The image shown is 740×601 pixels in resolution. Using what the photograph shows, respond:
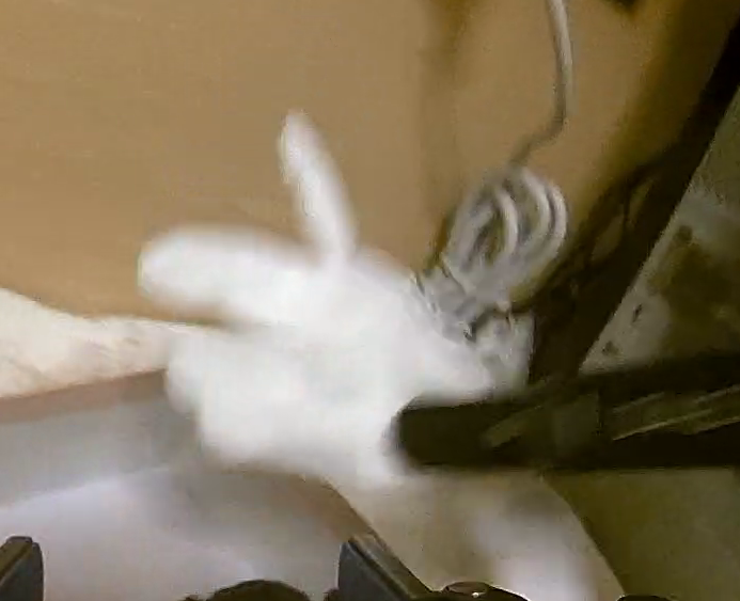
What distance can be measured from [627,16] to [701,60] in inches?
2.94

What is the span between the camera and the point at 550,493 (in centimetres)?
38.3

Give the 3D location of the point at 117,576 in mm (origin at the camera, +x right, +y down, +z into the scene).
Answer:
(-100, 113, 302)

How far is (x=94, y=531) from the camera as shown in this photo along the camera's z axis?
1.032ft

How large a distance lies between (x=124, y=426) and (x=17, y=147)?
0.409 feet

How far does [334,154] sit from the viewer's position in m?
0.370

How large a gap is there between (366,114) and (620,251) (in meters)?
0.149

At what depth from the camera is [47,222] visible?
0.320 metres

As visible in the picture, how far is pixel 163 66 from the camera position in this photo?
1.011ft

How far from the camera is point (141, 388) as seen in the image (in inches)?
12.53

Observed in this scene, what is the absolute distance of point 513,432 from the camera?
0.446 feet

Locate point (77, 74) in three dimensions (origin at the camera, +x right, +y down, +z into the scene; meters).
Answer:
(-0.111, -0.091, 0.292)

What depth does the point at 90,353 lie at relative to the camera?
0.331 m

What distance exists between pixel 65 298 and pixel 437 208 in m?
0.192

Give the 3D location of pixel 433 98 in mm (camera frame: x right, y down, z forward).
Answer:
(32, -96, 379)

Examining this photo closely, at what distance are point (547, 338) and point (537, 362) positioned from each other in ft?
0.047

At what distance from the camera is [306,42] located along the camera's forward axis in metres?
0.332

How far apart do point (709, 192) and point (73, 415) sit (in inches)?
12.79
